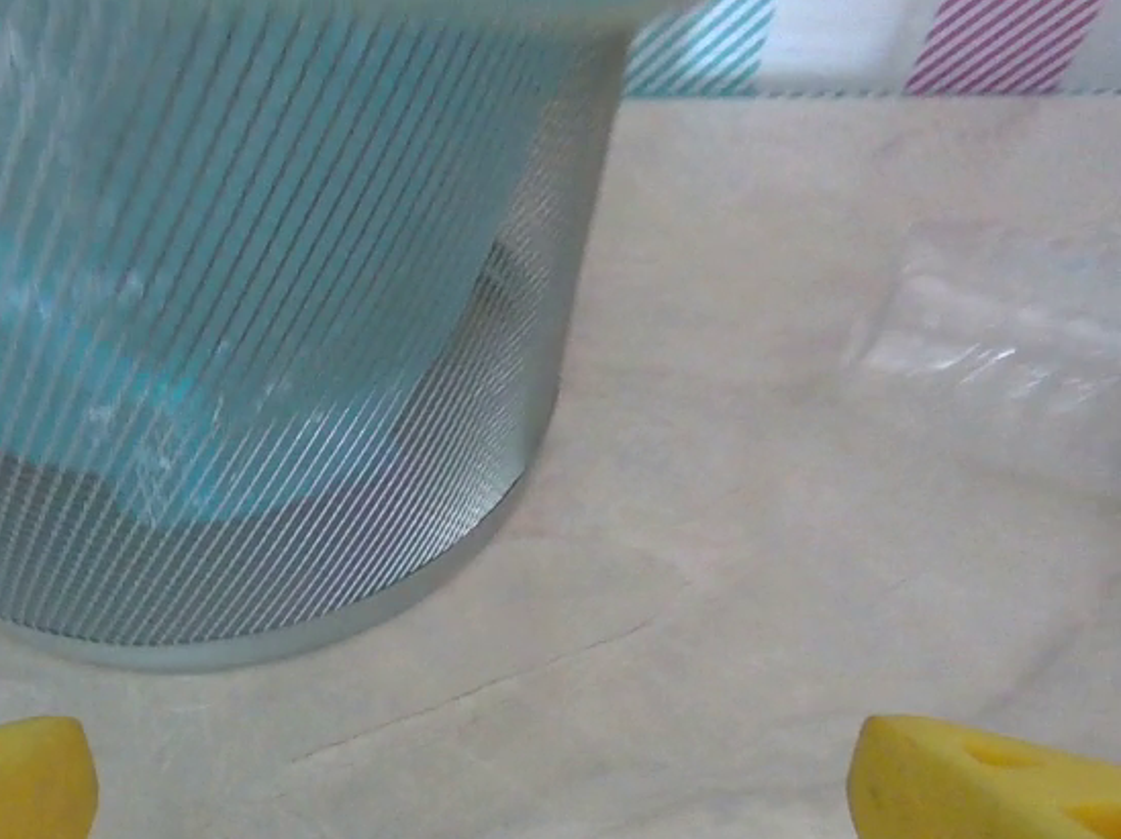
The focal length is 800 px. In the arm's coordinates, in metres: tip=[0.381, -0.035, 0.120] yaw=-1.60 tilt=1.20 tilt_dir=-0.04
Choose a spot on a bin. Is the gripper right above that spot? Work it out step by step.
Bin: pixel (190, 313)
Where the gripper would land: below the image
Gap right in the image ≈ -0.045 m
Gap up in the image ≈ 0.068 m
Image right, in the arm's axes = (cos(yaw), sin(yaw)) = (cos(-1.60), sin(-1.60)) = (-0.029, -1.000)
Image up, in the arm's axes = (-sin(yaw), cos(yaw)) = (1.000, -0.029)
Move = gap right × image right + gap up × image up = -0.045 × (-0.029, -1.000) + 0.068 × (1.000, -0.029) = (0.069, 0.043) m
New position = tip + move = (0.381, -0.035) + (0.069, 0.043) = (0.450, 0.008) m
Distance to move = √(0.069² + 0.043²) = 0.081 m
Lined up (within 0.02 m)? 0.081 ≥ 0.02, so no
